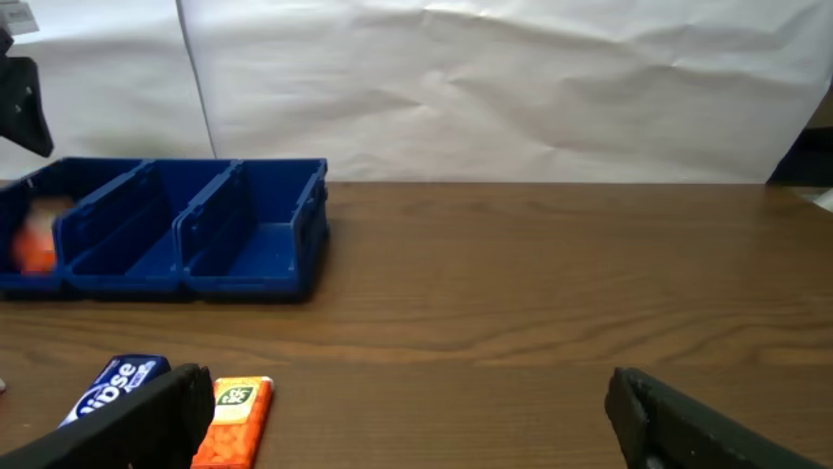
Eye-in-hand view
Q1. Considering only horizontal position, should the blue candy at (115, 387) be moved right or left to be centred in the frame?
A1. Right

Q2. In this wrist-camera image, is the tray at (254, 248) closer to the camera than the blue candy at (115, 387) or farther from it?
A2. Farther

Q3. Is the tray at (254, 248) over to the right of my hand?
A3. No

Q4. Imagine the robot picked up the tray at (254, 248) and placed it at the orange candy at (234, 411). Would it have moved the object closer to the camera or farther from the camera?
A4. Closer

